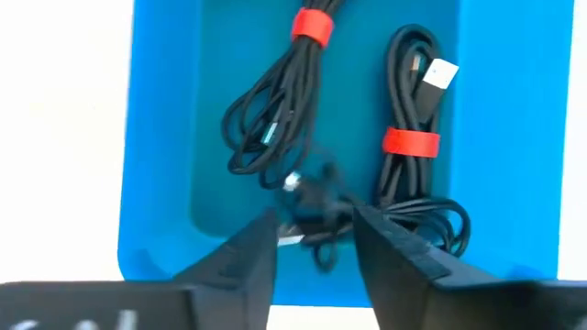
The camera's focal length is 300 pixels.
**Question:** Give me the depth of the surface at (x=98, y=21).
**Answer:** About 176 millimetres

**Question:** The surface at (x=359, y=21) closer than the surface at (x=441, y=266)? (Y/N)
**Answer:** N

**Question:** What's the camera depth reading for the surface at (x=172, y=205)?
**Answer:** About 167 millimetres

**Question:** How far does the camera sit from the surface at (x=492, y=48)?
**Answer:** About 167 millimetres

**Question:** Depth estimate for the surface at (x=390, y=82), please.
**Answer:** About 165 millimetres

**Question:** What distance is the surface at (x=365, y=313) from the camera at?
**Answer:** About 184 millimetres

